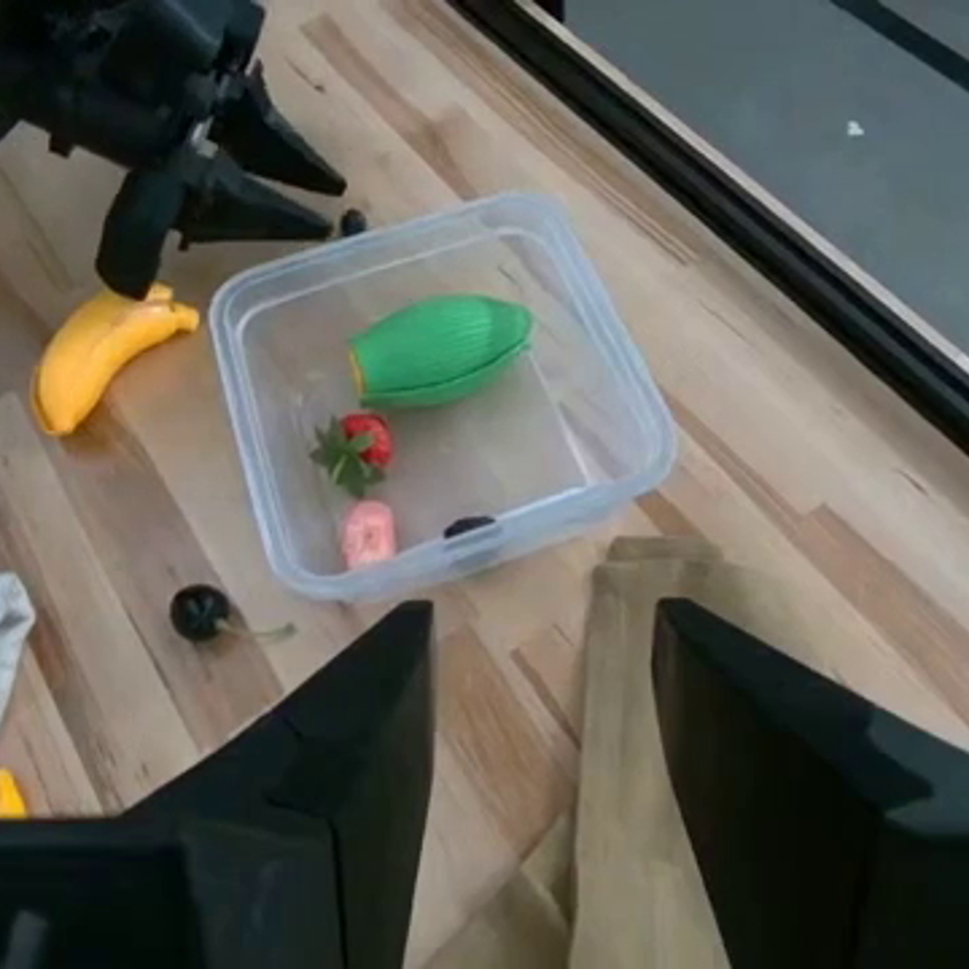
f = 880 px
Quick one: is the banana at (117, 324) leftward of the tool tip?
Yep.
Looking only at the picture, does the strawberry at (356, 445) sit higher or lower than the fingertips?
Higher.
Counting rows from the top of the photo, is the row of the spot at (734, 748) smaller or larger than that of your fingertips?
Larger.
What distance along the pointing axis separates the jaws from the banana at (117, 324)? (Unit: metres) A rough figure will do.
0.35 metres.
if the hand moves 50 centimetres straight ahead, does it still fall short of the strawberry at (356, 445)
Nope.
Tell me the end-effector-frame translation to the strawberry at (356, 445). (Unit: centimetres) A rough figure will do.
Left: 6 centimetres, down: 7 centimetres, forward: 28 centimetres.
